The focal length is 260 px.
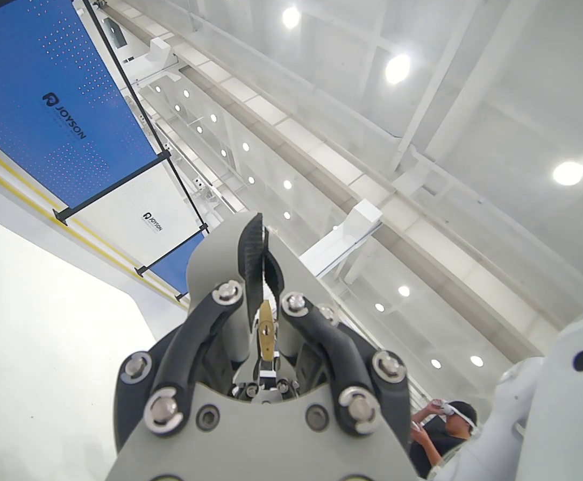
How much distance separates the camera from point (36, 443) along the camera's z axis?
0.696 feet

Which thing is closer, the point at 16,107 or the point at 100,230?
the point at 16,107

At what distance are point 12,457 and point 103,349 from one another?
10.69 inches

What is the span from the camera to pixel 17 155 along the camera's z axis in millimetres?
1573

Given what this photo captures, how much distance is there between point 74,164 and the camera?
190.7 cm

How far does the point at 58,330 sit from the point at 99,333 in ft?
0.346

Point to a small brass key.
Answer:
[266, 332]

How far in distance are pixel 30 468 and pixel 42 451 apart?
0.025 meters

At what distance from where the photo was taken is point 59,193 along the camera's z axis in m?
1.966

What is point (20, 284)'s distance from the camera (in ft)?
1.092

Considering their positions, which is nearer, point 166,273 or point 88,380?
point 88,380

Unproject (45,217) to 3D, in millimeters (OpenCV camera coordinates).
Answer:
(-1953, -181, 1827)

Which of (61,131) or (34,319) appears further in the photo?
(61,131)

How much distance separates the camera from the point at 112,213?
247.7 centimetres

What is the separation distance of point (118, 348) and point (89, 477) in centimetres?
27.4

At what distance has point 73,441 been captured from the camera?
25.5cm

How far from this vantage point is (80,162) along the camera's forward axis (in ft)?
6.331

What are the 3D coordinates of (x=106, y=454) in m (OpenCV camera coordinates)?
(-0.230, 0.269, 0.286)
